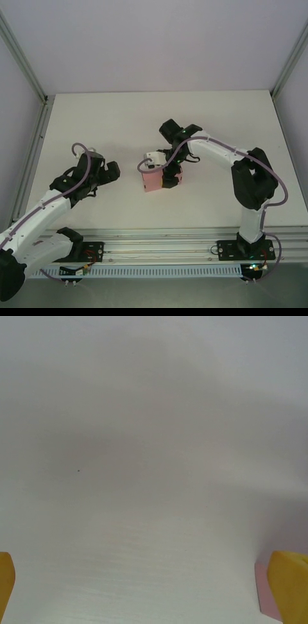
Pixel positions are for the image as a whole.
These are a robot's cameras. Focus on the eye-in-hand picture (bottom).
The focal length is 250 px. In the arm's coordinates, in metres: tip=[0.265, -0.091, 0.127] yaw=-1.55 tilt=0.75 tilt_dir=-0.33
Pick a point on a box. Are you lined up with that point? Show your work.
Box: at (262, 593)
Going straight down, the gripper lands at: (101, 546)
Offset right in the image ≈ 0.146 m
Offset up in the image ≈ -0.044 m
Image right, in the arm's axes = (cos(yaw), sin(yaw)) = (cos(-1.55), sin(-1.55)) = (0.021, -1.000)
Image up, in the arm's axes = (-sin(yaw), cos(yaw)) = (1.000, 0.021)
Move = offset right × image right + offset up × image up = 0.146 × (0.021, -1.000) + (-0.044) × (1.000, 0.021) = (-0.041, -0.147) m
Goal = tip + move = (0.265, -0.091) + (-0.041, -0.147) = (0.224, -0.238) m
Length of the move = √((-0.041)² + (-0.147)²) = 0.153 m
Lined up (within 0.02 m)? 0.153 ≥ 0.02, so no
